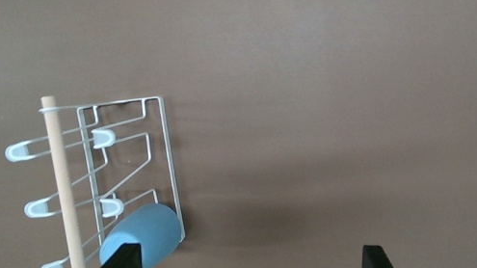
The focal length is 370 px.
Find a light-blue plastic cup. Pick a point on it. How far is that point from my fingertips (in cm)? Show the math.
Where the fingertips would meet: pixel (254, 251), depth: about 16.4 cm
Light-blue plastic cup: pixel (151, 227), depth: about 47.8 cm
Ahead = object depth - fingertip depth = 47.8 - 16.4 = 31.4 cm
Right of the fingertips: about -15.1 cm
Down from the fingertips: about 8.8 cm
Total distance = sqrt(ahead^2 + right^2 + down^2) = sqrt(31.4^2 + (-15.1)^2 + 8.8^2) = 35.9 cm
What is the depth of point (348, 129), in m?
0.55
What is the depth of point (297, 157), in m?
0.56
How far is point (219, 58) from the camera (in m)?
0.56
